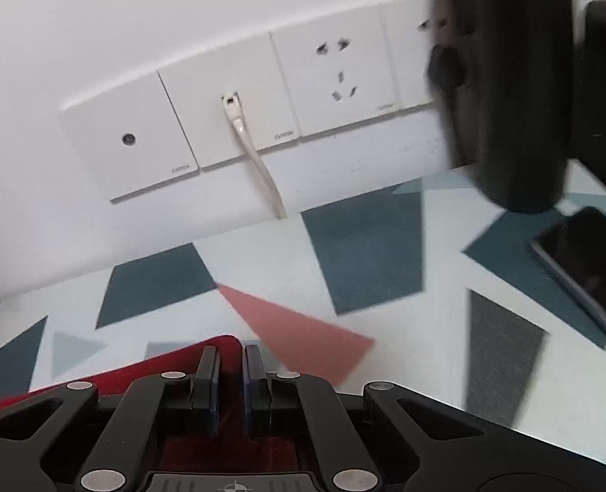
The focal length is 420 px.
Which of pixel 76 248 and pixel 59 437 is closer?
pixel 59 437

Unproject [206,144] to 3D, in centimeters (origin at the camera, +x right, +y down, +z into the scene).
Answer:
(-7.2, -7.8, 31.6)

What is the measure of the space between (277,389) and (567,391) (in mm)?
187

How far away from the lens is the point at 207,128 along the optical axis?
30.9 centimetres

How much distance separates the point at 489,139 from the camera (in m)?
0.288

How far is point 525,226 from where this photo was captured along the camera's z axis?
0.289 metres

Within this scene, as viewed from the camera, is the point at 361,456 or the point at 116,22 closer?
the point at 361,456

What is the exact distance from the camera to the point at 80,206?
0.330 m

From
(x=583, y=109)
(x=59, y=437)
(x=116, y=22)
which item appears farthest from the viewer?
(x=583, y=109)

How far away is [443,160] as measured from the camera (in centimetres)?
36.3

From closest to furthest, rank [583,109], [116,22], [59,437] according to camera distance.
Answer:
[59,437] < [116,22] < [583,109]

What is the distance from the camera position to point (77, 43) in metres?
0.249

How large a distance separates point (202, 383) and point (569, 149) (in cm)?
30.7

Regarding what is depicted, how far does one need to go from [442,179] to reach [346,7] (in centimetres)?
16.1

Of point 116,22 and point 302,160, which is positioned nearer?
point 116,22

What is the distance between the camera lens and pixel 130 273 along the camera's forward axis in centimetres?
35.1

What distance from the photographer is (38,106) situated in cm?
27.0

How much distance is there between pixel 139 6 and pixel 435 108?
0.240 metres

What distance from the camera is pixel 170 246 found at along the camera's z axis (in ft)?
1.213

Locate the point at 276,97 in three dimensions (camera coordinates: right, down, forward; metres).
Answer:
(-0.017, -0.110, 0.303)

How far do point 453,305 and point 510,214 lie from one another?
10.0cm

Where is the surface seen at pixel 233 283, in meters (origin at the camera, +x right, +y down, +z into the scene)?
(-0.051, 0.028, 0.313)

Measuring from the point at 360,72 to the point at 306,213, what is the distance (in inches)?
4.89
